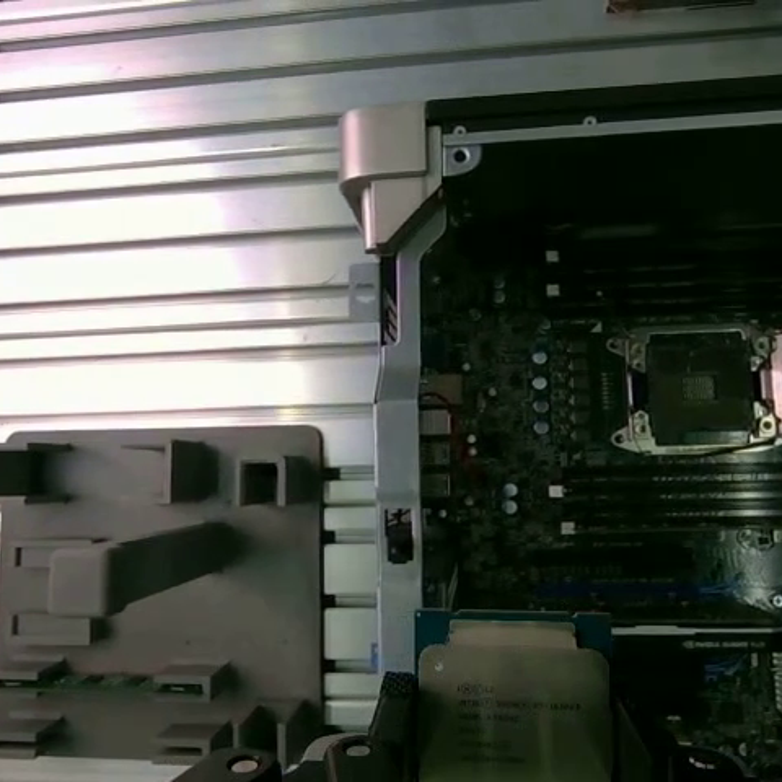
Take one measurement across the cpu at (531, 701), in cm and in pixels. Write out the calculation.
True size ≈ 4.2 cm
Edges: (419, 701), (613, 701)
Size in the image = 613 − 419 = 194 px
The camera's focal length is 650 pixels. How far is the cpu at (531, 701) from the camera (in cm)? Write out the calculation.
Distance = focal length × true size ÷ size in the image = 650 × 4.2 ÷ 194 = 14.1 cm
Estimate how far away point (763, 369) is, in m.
0.362
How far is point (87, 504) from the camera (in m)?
0.416
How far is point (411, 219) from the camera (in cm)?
25.1
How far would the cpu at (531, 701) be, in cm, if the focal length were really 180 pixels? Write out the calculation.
Distance = focal length × true size ÷ size in the image = 180 × 4.2 ÷ 194 = 3.9 cm
